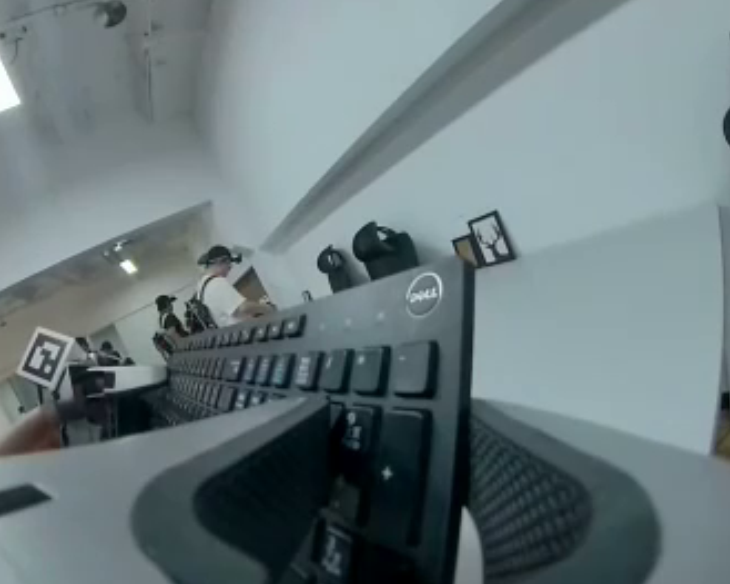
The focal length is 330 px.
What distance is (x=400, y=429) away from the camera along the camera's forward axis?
10.4cm

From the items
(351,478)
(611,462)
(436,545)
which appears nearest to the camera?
(611,462)

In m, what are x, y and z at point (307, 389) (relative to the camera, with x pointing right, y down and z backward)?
(-0.023, 0.039, -0.133)

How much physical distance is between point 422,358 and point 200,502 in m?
0.07

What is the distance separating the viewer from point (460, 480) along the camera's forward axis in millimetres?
92

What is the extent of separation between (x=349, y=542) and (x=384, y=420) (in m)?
0.05

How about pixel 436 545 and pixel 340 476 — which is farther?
pixel 340 476

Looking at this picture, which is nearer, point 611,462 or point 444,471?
point 611,462

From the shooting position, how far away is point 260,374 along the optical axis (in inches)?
6.36

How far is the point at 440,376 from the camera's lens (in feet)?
0.33

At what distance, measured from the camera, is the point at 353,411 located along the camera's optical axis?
115 mm

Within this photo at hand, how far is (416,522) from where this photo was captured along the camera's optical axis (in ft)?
0.31

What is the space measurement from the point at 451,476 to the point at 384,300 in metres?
0.06

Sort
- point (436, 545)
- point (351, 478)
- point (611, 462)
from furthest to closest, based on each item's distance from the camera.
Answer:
point (351, 478)
point (436, 545)
point (611, 462)

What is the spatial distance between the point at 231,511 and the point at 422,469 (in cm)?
5.4

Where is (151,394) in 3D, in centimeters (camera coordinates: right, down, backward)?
(-25.0, 12.4, -36.9)

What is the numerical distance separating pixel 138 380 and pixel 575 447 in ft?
1.44

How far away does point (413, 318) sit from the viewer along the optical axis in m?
0.11

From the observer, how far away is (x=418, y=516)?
94mm

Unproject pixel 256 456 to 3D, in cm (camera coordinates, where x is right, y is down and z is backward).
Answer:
(-2.8, 4.2, -8.3)

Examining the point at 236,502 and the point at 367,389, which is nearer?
the point at 236,502

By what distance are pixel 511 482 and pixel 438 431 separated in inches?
1.04

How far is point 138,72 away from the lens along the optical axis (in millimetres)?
1294
